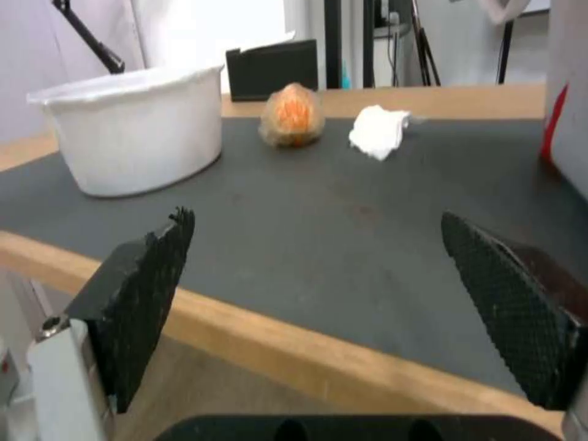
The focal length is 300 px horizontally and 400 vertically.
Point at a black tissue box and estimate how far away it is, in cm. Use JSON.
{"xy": [272, 67], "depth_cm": 69.0}
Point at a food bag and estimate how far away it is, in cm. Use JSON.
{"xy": [293, 114], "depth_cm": 40.2}
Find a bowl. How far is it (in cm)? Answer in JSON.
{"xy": [132, 125], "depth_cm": 31.3}
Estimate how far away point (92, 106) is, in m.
0.294
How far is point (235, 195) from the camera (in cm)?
32.4
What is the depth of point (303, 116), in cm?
40.3
